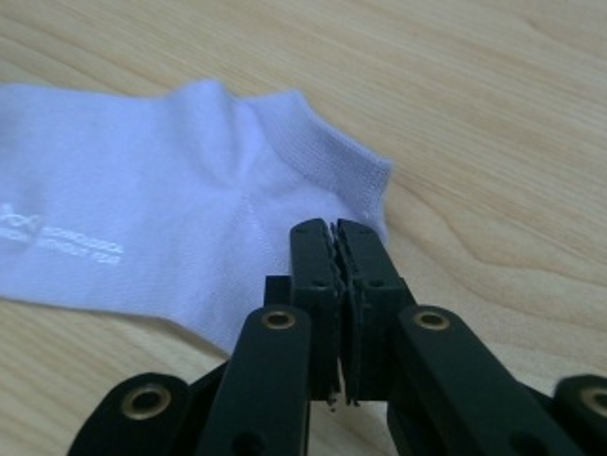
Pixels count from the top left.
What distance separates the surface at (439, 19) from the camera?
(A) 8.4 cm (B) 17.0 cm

(B)

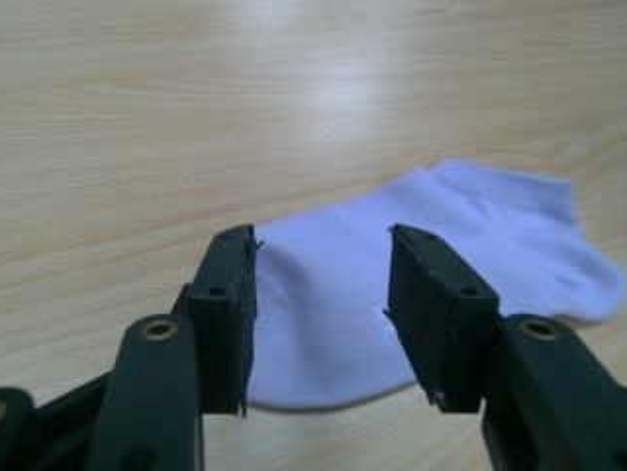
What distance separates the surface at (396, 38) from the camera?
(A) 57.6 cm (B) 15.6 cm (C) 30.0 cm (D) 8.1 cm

(C)

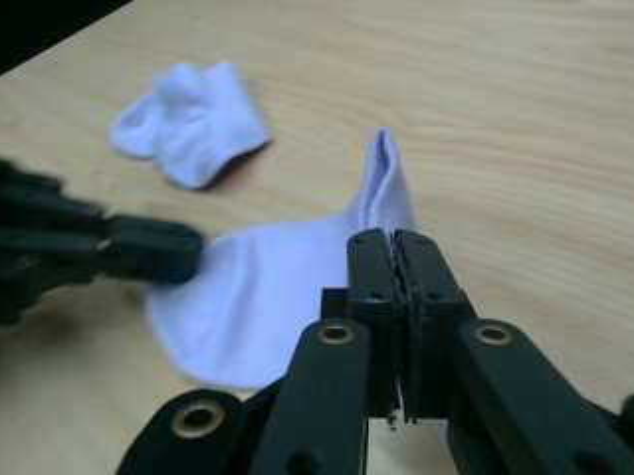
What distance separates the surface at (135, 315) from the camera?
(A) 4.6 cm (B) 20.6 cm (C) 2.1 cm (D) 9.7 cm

(B)

